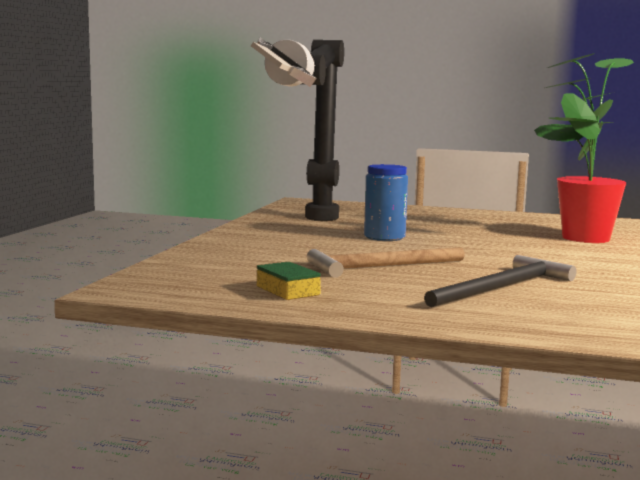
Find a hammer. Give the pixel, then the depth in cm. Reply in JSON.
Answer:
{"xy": [381, 259], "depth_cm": 147.7}

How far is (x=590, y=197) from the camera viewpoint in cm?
171.2

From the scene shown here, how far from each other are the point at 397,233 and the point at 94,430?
1.42 metres

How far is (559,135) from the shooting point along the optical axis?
1.76 meters

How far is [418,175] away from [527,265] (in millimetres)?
1831

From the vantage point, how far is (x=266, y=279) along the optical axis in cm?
130.1

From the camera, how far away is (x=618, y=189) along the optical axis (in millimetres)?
1717

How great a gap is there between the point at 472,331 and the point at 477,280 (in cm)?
19.3

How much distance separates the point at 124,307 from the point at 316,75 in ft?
2.29

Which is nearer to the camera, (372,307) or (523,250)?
(372,307)

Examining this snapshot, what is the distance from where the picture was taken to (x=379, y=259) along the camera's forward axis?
147.6 centimetres

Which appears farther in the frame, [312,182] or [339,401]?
[339,401]

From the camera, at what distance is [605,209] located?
1.72m

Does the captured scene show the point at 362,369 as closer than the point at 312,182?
No

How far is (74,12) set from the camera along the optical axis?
20.420ft

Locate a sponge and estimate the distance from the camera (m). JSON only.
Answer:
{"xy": [288, 280], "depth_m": 1.251}

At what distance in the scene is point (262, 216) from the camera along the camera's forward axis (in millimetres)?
1979

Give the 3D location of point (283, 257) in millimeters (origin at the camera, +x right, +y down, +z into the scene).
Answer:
(-68, 32, 1547)

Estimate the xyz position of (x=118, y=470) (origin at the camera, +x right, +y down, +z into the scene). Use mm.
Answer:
(-576, 659, 2384)
